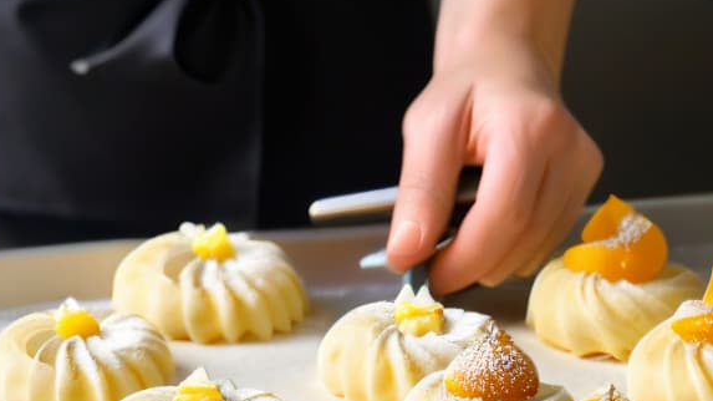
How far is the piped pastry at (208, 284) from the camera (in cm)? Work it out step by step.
Endpoints: (111, 286), (304, 286)
Actual size ≈ 7.6 cm
Size in pixels = 304 − 111 = 193 px
Focal length ≈ 3280 px
Depth = focal length × actual size / size in pixels = 3280 × 7.6 / 193 = 129.2 cm
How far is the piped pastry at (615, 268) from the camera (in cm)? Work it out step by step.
Endpoints: (544, 343), (660, 228)
Actual size ≈ 6.4 cm
Size in pixels = √((660 − 544)² + (343 − 228)²) = 163 px
Depth = focal length × actual size / size in pixels = 3280 × 6.4 / 163 = 128.8 cm
